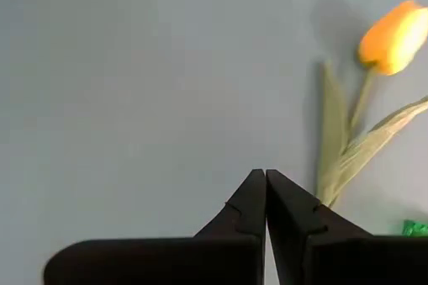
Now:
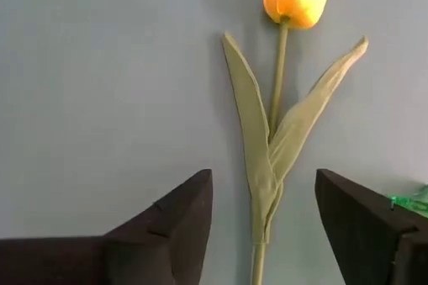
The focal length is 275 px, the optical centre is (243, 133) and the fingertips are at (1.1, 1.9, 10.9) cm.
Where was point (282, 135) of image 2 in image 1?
[352, 154]
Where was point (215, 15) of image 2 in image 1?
[319, 43]
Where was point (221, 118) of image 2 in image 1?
[307, 125]
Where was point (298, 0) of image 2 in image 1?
[388, 58]
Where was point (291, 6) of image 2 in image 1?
[380, 60]
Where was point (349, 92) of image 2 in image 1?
[408, 135]
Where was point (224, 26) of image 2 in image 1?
[323, 54]
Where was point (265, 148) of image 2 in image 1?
[337, 158]
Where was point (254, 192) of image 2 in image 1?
[320, 189]
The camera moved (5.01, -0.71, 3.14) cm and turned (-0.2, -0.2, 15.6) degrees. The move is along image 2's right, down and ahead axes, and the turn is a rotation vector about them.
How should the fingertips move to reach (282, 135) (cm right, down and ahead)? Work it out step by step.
Same point in image 1: (352, 154)
Lens distortion: small
Corrected for the turn = (352, 154) rotated by (0.2, 0.2, -15.6) degrees = (355, 123)
Parallax in x = 355 − 282 = 73 px
Pixels from centre = 355 − 243 = 112 px
Depth = (focal length × move right − pixels from centre × move ahead) / parallax = (275 × 5.01 − 112 × 3.14) / 73 = (1377.75 − 351.68) / 73 = 1026.07 / 73 = 14.1 cm
Right of the camera = (x − centre x) × depth / focal length = (282 − 243) × 14.1 / 275 = 2.0 cm
Down from the camera = (y − centre y) × depth / focal length = (135 − 133) × 14.1 / 275 = 0.1 cm
From the fingertips = (right, down, depth) − fingertips = (2.0, 0.1, 14.1) − (1.1, 1.9, 10.9) = (0.9, -1.8, 3.2) cm
Between the fingers? no
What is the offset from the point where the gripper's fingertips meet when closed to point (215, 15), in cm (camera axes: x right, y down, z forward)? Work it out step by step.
Same point in image 1: (319, 43)
Lens distortion: small
Corrected for the turn = (319, 43) rotated by (0.2, 0.2, -15.6) degrees = (293, 25)
Parallax in x = 293 − 215 = 78 px
Pixels from centre = 293 − 243 = 50 px
Depth = (focal length × move right − pixels from centre × move ahead) / parallax = (275 × 5.01 − 50 × 3.14) / 78 = (1377.75 − 157) / 78 = 1220.75 / 78 = 15.7 cm
Right of the camera = (x − centre x) × depth / focal length = (215 − 243) × 15.7 / 275 = -1.6 cm
Down from the camera = (y − centre y) × depth / focal length = (15 − 133) × 15.7 / 275 = -6.7 cm
From the fingertips = (right, down, depth) − fingertips = (-1.6, -6.7, 15.7) − (1.1, 1.9, 10.9) = (-2.7, -8.6, 4.8) cm
Between the fingers? no
